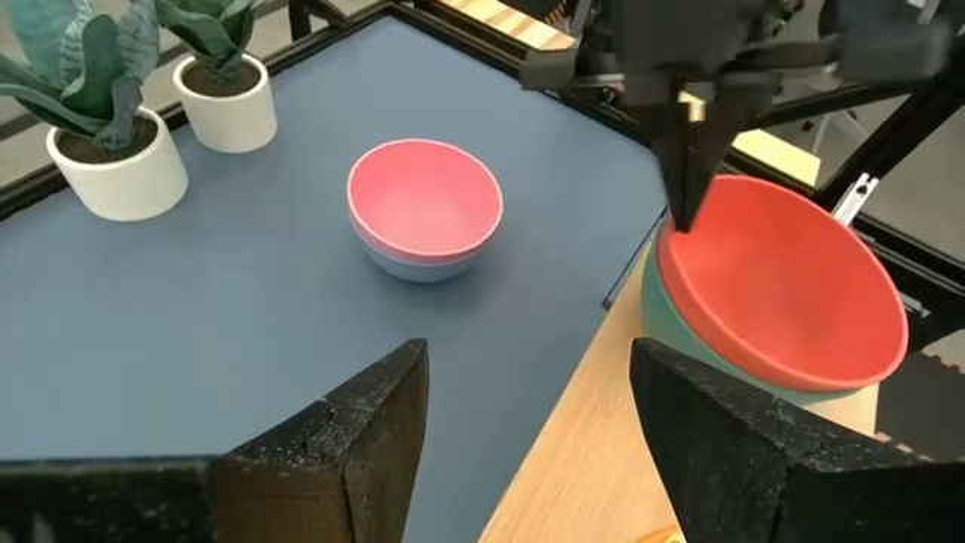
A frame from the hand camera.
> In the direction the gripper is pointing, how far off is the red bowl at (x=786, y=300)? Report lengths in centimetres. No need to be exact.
21 cm
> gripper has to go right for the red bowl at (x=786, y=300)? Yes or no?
Yes
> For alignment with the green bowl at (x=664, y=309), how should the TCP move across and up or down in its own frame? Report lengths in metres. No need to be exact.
0.10 m to the right; 0.07 m down
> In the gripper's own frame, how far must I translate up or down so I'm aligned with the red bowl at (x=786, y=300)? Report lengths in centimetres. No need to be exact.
7 cm down
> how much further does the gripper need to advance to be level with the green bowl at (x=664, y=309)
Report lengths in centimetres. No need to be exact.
18 cm
